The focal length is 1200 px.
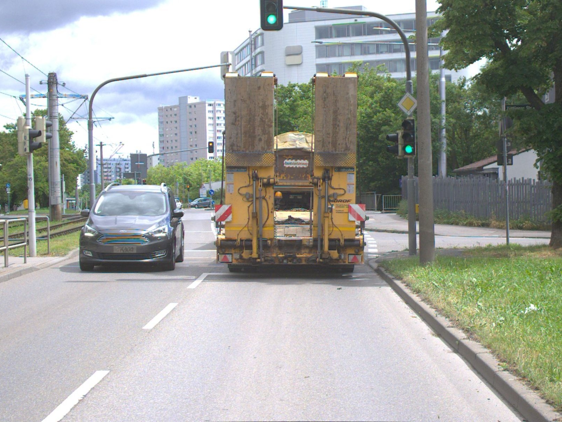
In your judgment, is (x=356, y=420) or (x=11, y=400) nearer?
(x=356, y=420)

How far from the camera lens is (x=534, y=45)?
2587 cm

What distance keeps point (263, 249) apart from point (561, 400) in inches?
485

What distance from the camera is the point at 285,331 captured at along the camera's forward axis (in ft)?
43.2

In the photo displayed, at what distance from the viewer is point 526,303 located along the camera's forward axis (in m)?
13.1

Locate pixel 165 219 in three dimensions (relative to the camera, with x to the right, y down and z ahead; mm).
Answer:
(-2224, 171, 23293)

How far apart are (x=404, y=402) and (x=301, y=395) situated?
838 millimetres

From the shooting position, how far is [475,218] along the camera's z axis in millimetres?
49051

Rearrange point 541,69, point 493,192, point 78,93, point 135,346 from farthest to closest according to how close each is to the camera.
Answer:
1. point 78,93
2. point 493,192
3. point 541,69
4. point 135,346

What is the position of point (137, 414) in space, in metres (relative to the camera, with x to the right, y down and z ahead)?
(-0.99, 1.40, 8.33)

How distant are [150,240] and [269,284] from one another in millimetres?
3771

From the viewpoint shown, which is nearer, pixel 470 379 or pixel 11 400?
pixel 11 400

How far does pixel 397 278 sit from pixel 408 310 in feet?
15.3

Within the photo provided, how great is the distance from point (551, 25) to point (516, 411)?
18887mm

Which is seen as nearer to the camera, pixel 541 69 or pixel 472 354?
pixel 472 354

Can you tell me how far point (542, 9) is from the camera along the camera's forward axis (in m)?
26.1

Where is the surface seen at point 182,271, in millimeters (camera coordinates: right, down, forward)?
(-1835, 1122, 22465)

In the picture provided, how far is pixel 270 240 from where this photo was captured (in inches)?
790

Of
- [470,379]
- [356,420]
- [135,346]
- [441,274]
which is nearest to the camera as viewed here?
[356,420]

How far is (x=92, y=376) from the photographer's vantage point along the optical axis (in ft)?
32.9

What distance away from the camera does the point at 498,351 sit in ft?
34.5

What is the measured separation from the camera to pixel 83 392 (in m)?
9.21

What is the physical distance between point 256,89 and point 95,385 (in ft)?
35.9
